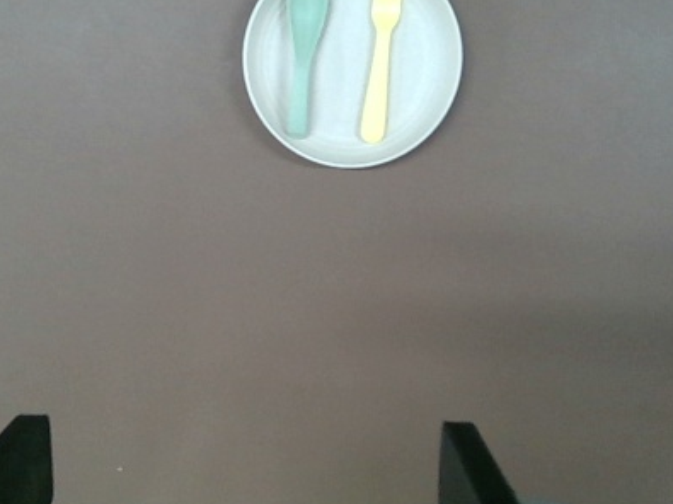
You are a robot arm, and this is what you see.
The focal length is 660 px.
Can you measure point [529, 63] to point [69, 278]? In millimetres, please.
Roughly 497mm.

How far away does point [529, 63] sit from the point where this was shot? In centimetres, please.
About 62.9cm.

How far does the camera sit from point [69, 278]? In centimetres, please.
65.0cm.

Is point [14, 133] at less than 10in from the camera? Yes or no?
No

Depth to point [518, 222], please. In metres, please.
Point [518, 222] sits about 0.659m away.

